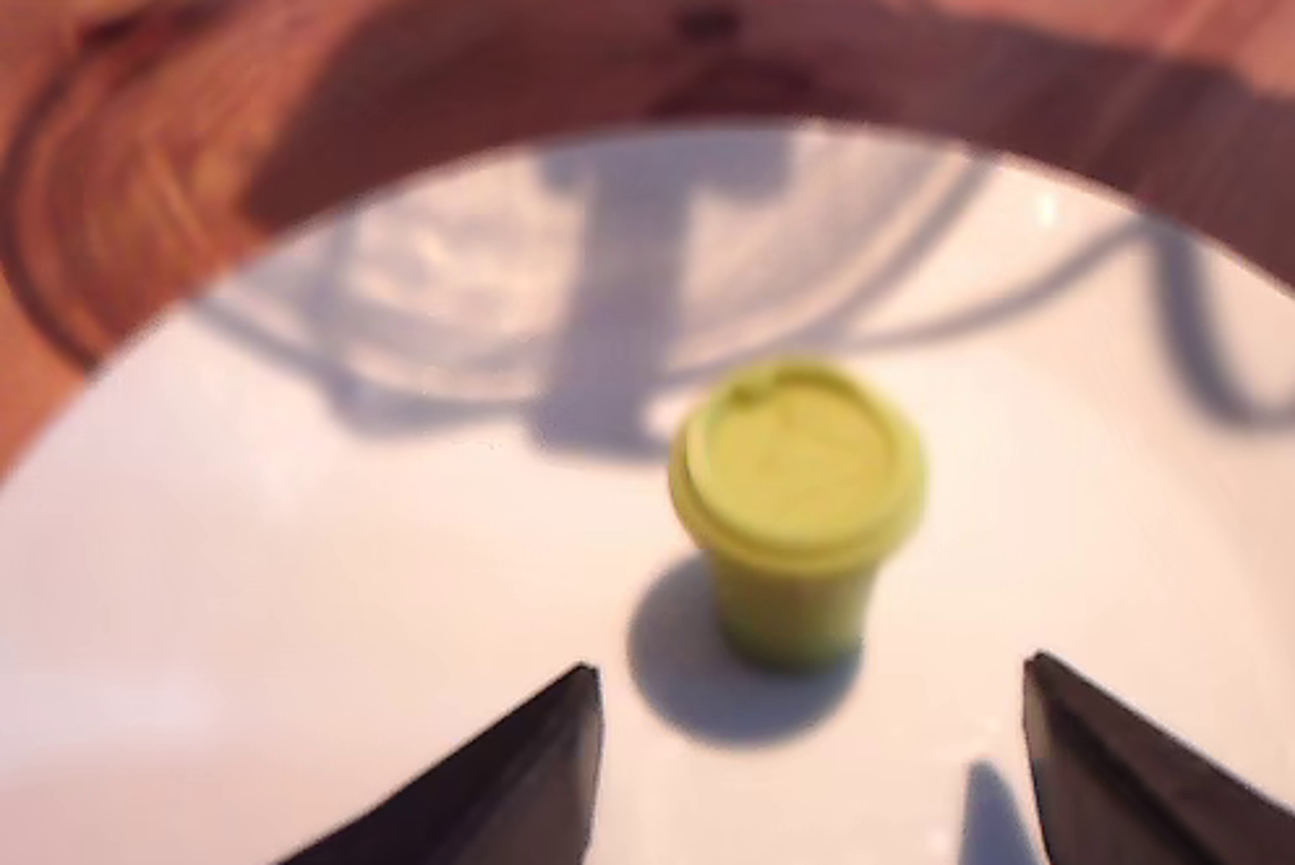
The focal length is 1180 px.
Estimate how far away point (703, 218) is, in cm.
20.4
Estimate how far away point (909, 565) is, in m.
0.167
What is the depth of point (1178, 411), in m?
0.180
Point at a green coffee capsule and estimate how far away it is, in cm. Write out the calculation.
Pixel: (800, 508)
Edges: (673, 453), (888, 558)
Span in pixels = √((888 - 673)² + (558 - 453)²) = 239 px
Real span ≈ 2.8 cm
Distance from the camera = focal length · real span / span in pixels = 1180 · 2.8 / 239 = 13.8 cm
